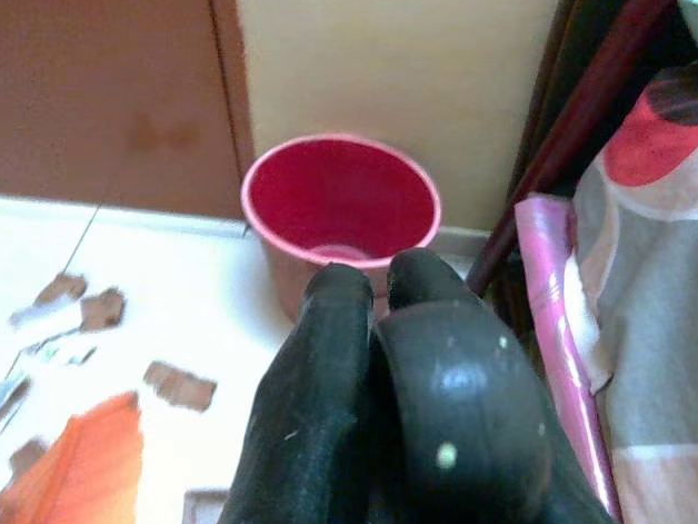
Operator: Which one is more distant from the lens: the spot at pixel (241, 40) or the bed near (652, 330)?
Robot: the spot at pixel (241, 40)
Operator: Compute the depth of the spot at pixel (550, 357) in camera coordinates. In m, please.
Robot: 0.511 metres
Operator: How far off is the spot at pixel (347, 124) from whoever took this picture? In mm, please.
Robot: 714 millimetres
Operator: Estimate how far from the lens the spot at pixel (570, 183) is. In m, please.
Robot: 0.606 metres
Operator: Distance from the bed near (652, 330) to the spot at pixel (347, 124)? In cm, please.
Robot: 50.1 centimetres
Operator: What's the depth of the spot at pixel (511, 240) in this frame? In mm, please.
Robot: 697 millimetres
